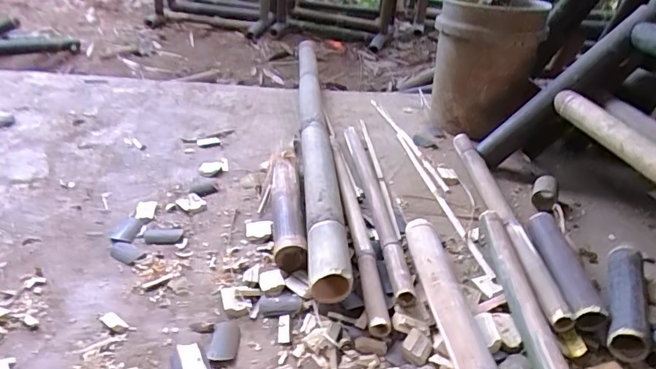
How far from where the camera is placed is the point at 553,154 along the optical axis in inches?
49.74

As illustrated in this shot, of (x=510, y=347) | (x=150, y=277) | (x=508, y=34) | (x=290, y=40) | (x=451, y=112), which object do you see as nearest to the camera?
(x=510, y=347)

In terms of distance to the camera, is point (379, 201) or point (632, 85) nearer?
point (379, 201)

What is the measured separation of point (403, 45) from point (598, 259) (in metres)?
1.954

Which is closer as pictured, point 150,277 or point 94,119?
point 150,277

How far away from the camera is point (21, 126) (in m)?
1.194

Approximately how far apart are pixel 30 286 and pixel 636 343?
3.088ft

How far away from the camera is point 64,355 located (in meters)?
0.652

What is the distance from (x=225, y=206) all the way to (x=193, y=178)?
147 mm

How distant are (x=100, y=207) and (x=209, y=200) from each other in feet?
0.707

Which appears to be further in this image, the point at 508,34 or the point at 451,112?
the point at 451,112

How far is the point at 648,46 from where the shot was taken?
999 millimetres

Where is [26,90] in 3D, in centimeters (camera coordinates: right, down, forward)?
(-89.6, -27.8, 137.6)

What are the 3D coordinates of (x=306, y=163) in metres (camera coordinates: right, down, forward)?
(-0.048, -0.045, 1.011)

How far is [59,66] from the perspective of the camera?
1.906 m

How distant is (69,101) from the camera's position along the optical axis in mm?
1303

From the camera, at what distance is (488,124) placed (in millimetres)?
1293

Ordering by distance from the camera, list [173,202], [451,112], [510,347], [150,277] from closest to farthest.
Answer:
[510,347], [150,277], [173,202], [451,112]

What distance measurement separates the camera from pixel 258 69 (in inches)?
84.19

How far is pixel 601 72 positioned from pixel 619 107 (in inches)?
3.58

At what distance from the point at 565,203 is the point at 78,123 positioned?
1.227 meters

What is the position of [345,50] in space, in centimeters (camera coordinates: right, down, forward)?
(9.0, -68.5, 237.4)

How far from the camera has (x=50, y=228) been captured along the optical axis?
866 mm
